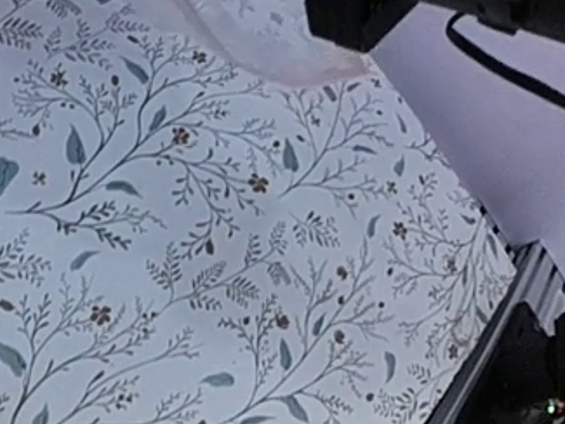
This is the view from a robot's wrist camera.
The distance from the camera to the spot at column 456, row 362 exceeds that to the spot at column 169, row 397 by 17.5 cm.
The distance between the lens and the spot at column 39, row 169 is 37.8 cm.
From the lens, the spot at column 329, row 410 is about 44.0 cm away.
